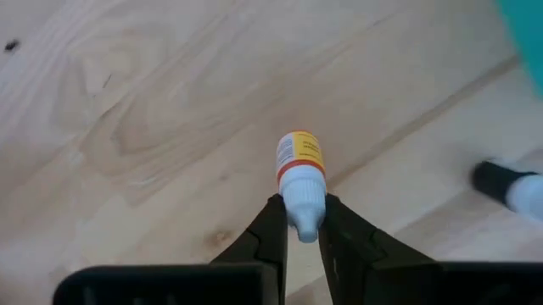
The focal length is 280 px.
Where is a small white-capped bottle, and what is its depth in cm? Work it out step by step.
Pixel: (300, 165)
Edge pixels: (279, 188), (325, 185)
Size in pixels = √((325 - 279)² + (188 - 185)²) = 46 px
True size ≈ 1.7 cm
Distance = focal length · true size / size in pixels = 280 · 1.7 / 46 = 10.3 cm
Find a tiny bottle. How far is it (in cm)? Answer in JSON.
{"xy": [512, 185], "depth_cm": 11.9}
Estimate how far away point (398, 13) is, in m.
0.125
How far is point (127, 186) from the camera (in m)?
0.146
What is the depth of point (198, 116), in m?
0.137
